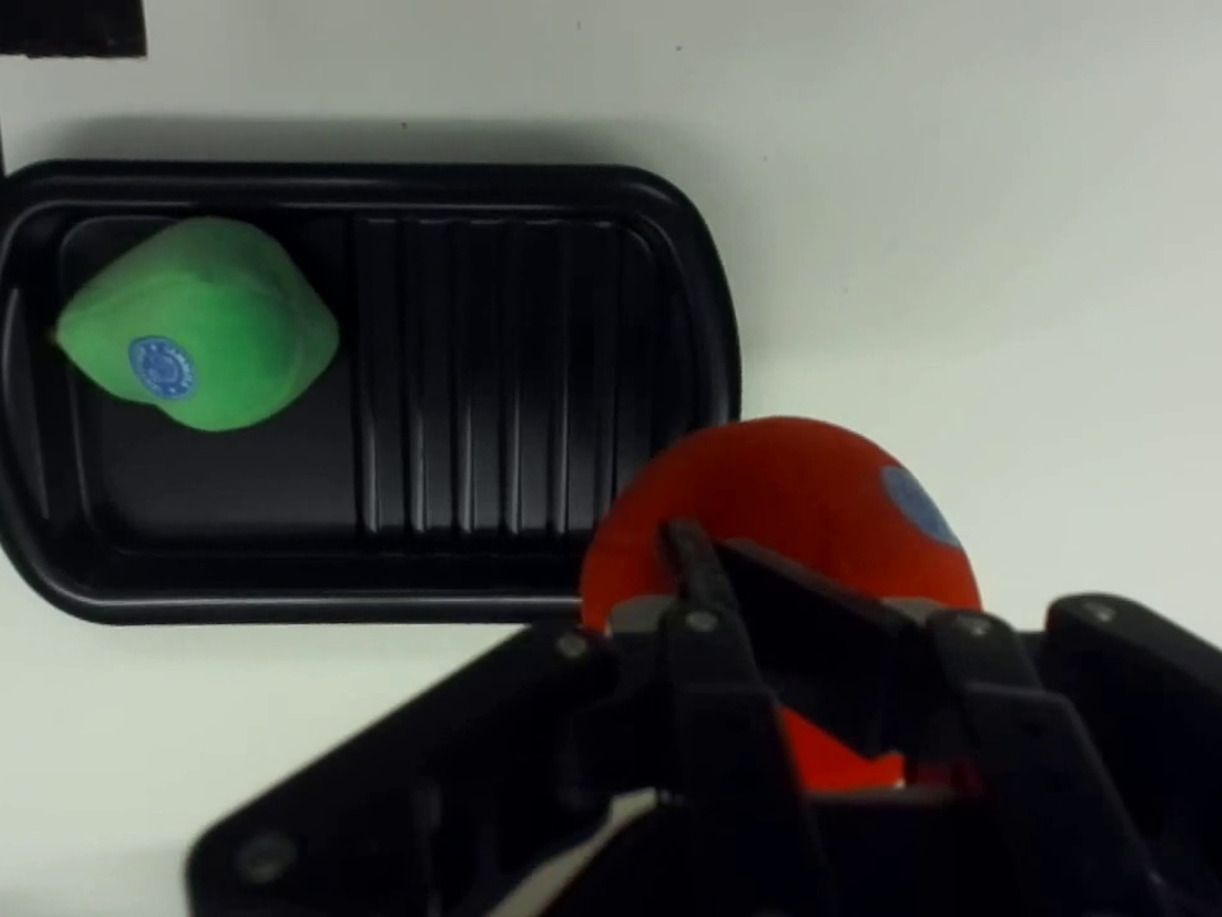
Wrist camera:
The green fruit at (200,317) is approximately 6.7 cm in width.
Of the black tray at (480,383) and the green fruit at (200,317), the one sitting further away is the black tray.
